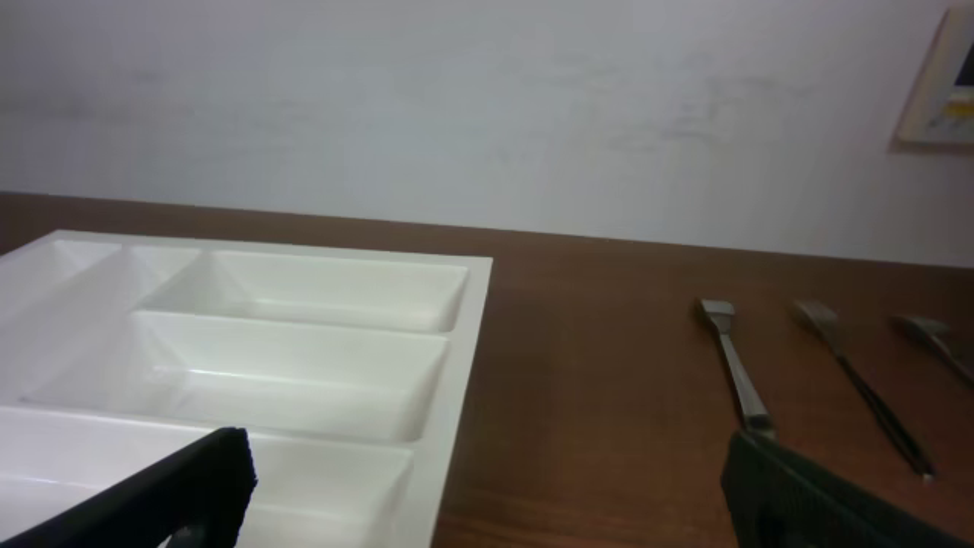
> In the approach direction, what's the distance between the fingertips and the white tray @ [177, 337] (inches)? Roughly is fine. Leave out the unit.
10
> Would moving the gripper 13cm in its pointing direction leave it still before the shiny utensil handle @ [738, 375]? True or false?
True
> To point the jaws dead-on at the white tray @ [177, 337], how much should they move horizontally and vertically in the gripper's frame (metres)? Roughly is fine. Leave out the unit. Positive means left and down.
(+0.24, +0.13)
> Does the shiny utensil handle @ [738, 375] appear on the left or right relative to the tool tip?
right
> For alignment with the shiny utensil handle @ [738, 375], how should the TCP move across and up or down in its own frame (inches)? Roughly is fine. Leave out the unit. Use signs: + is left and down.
(-8, +6)
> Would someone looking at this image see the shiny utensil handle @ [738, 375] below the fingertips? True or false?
False
